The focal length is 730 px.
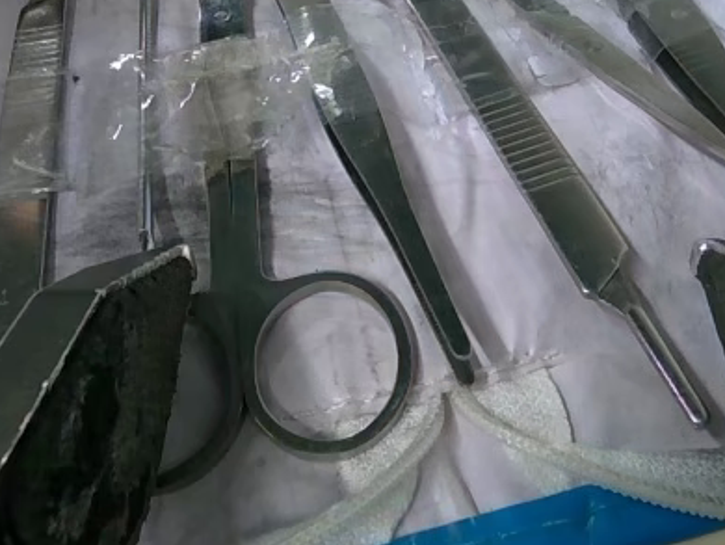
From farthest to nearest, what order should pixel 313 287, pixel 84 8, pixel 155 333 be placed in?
1. pixel 84 8
2. pixel 313 287
3. pixel 155 333

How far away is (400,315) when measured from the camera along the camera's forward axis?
104mm

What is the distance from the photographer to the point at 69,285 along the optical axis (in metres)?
0.077

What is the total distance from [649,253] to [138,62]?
9.2cm

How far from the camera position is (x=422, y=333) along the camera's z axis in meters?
0.102

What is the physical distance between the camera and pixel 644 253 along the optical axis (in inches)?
4.10

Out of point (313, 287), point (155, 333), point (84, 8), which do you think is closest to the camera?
point (155, 333)

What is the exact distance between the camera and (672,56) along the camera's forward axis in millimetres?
119

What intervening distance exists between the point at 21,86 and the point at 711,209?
0.379ft

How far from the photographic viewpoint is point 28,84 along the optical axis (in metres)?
0.128

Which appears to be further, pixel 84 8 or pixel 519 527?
pixel 84 8

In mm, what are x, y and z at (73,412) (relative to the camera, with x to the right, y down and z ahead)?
(-26, 12, 66)

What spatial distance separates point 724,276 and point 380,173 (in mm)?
52

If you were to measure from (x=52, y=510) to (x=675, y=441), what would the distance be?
0.230 ft

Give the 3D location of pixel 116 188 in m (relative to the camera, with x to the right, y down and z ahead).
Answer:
(-0.039, -0.013, 0.116)

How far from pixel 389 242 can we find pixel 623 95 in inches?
1.86

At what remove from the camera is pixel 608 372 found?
9.6cm

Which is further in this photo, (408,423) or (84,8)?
(84,8)

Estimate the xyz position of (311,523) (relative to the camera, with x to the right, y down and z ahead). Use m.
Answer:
(-0.006, 0.030, 0.089)

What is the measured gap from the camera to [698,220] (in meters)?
0.106

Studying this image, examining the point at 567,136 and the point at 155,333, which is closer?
the point at 155,333

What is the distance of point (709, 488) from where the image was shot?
0.087 meters

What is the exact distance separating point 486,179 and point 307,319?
3.6 centimetres
